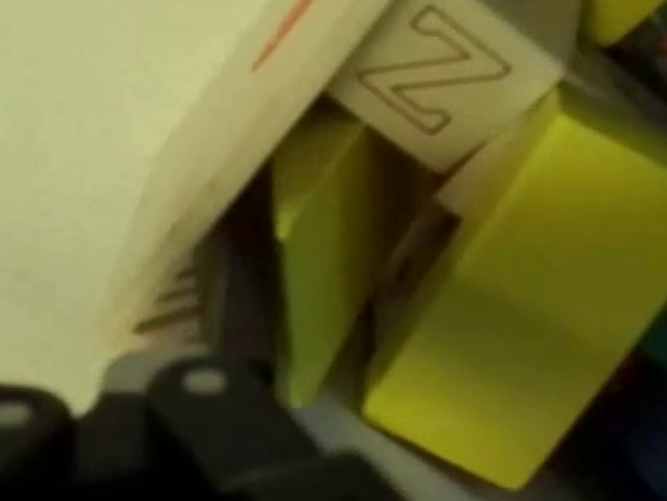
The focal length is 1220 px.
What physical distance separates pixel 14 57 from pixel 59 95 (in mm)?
11

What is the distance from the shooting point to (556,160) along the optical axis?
0.538 feet

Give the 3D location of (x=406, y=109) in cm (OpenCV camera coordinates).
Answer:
(1.0, -2.0, 17.5)

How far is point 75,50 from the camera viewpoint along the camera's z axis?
0.215 m

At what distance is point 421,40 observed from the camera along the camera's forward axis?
6.61 inches

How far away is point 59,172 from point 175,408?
4.64 inches

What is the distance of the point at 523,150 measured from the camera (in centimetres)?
16.8

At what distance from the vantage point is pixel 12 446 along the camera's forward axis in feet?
0.357

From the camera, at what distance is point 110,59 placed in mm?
215

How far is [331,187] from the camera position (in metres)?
0.176

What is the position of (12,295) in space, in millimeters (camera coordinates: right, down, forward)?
(-64, 9, 239)

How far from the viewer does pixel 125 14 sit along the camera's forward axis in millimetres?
211

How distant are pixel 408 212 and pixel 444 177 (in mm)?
16

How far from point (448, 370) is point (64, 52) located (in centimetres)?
9.1

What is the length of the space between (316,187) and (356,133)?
0.013 meters

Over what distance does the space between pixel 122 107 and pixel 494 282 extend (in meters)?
0.083

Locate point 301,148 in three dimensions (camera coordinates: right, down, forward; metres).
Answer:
(-0.005, -0.015, 0.180)

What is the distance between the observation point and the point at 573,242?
169 millimetres
